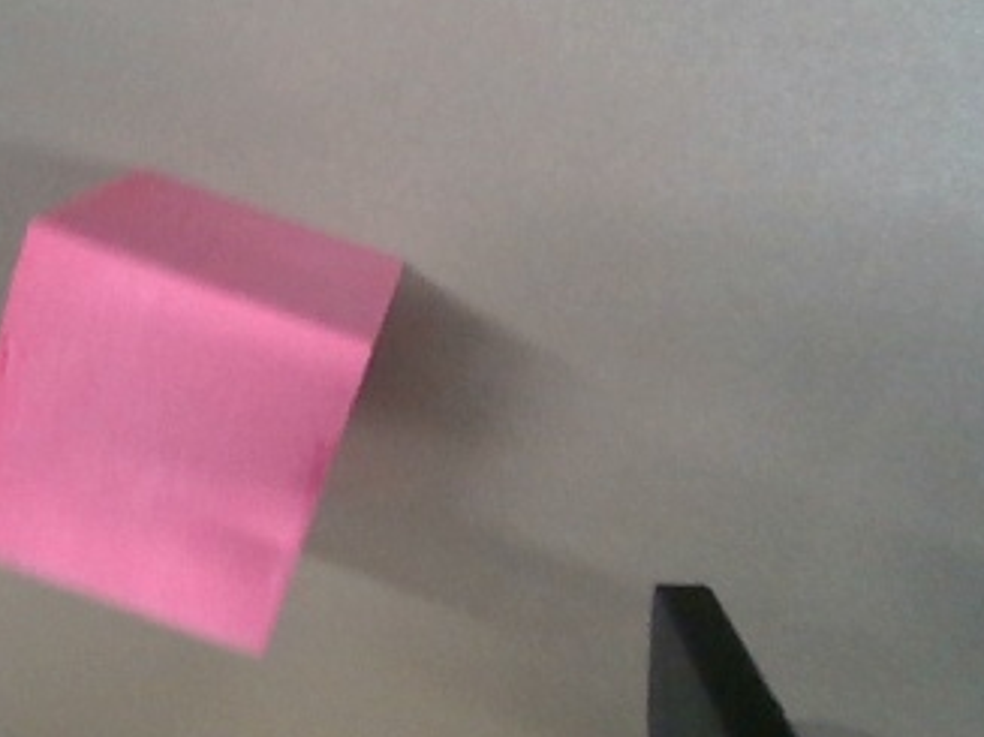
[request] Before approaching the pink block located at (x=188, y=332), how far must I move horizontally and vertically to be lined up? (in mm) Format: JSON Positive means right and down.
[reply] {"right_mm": -21, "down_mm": -40}
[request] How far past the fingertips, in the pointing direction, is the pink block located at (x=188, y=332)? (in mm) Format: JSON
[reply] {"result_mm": 25}
